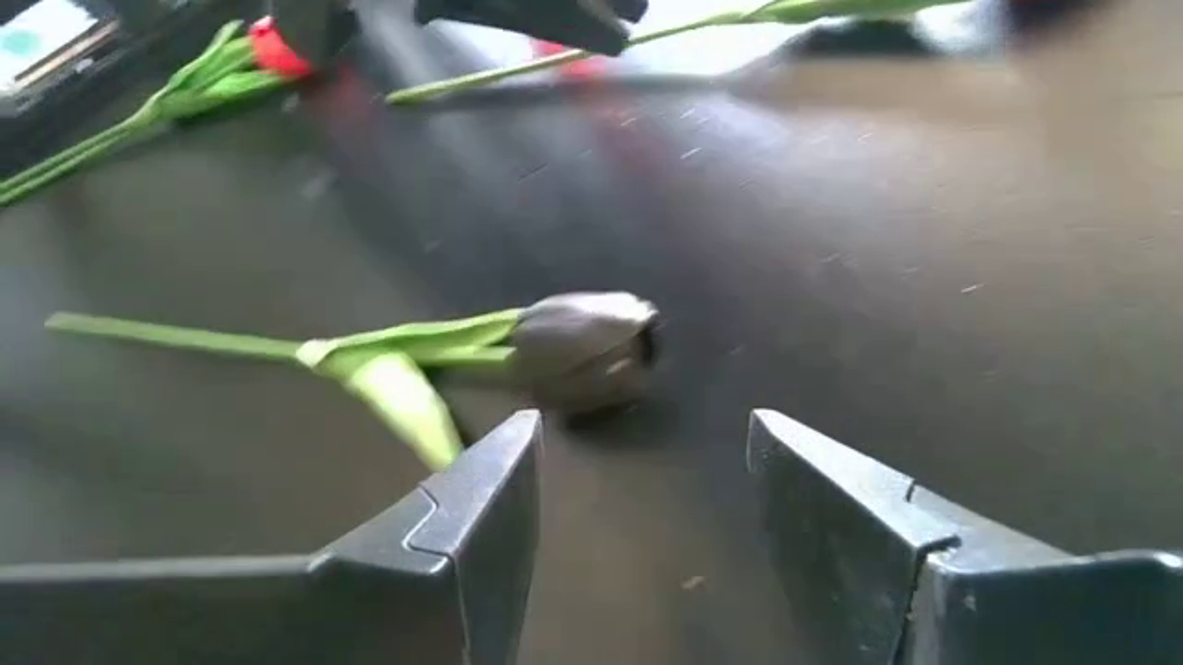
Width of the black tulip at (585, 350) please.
My estimate is 0.04 m.
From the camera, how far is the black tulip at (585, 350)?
The depth is 0.17 m.
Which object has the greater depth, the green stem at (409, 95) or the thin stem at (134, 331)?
The green stem, by depth.
